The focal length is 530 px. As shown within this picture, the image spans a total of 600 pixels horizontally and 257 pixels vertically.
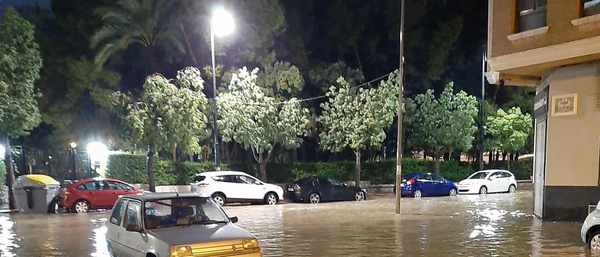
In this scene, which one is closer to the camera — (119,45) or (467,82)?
(119,45)

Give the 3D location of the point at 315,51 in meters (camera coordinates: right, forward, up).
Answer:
(1.05, 36.49, 5.32)

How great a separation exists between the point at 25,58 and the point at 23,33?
110 cm

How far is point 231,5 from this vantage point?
28814mm

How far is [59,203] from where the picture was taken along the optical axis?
20420 millimetres

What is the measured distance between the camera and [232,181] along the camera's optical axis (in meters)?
22.5

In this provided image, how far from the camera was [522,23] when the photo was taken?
1609cm

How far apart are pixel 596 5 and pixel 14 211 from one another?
21673 millimetres

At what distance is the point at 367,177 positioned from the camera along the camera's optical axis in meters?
33.8

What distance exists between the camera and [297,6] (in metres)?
34.6

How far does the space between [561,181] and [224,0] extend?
64.0ft

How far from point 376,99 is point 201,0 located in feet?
36.2

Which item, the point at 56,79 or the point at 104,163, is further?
the point at 56,79

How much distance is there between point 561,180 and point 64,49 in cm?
2736

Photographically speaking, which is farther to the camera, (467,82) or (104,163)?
(467,82)

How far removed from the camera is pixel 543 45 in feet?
49.6

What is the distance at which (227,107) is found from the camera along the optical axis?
1043 inches

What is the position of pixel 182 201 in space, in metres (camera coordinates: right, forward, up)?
(-1.98, 8.94, -1.23)

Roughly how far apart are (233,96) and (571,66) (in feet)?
52.9

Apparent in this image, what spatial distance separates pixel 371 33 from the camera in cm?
3654

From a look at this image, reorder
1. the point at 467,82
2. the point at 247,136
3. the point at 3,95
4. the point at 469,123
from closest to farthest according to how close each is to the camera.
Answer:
the point at 3,95, the point at 247,136, the point at 469,123, the point at 467,82

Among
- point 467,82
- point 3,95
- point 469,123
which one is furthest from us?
point 467,82

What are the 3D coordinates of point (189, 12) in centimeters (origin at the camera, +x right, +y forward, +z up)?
(-600, 2874, 631)
